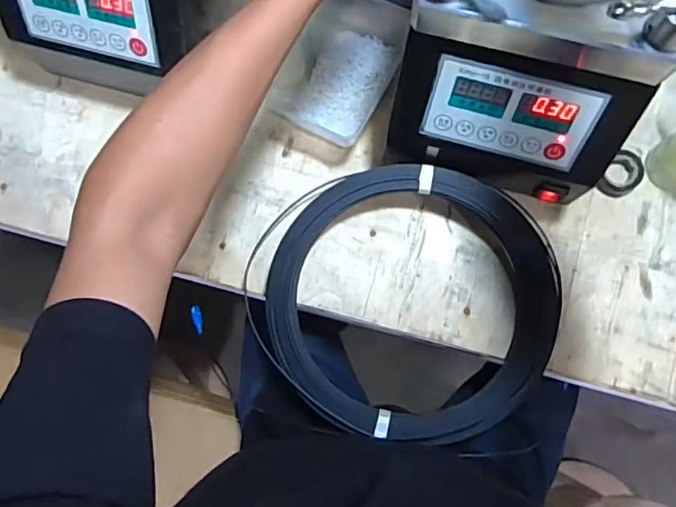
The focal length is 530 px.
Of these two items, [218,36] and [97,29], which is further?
[97,29]

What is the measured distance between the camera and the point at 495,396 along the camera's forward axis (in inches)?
23.16

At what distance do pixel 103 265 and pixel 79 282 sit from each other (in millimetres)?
16

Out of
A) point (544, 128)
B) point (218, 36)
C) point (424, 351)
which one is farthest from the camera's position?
point (424, 351)

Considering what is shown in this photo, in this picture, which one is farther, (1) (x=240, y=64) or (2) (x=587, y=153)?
(2) (x=587, y=153)

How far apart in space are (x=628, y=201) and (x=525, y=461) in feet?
1.117

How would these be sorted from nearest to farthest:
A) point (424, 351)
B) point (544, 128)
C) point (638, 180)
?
point (544, 128) → point (638, 180) → point (424, 351)

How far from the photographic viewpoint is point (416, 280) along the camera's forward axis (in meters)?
0.632

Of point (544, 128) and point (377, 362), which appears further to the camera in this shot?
point (377, 362)

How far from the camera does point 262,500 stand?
13.20 inches

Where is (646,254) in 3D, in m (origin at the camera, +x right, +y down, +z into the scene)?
(0.362, 0.001, 0.620)

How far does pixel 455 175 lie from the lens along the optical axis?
585 millimetres

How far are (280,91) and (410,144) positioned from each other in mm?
190

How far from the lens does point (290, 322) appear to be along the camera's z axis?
0.607 m

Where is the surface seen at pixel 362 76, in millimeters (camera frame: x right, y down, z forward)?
(30, -222, 663)

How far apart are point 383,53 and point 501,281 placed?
0.320 metres

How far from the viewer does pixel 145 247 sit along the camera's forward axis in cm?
32.5

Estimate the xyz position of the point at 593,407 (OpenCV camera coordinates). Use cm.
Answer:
(63.4, 38.3, 130.9)

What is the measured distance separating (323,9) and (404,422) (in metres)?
0.508

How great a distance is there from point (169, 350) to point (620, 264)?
87.0cm

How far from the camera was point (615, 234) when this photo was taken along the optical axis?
627 mm

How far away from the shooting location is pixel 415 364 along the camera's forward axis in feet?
4.800

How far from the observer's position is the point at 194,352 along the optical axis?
45.20 inches
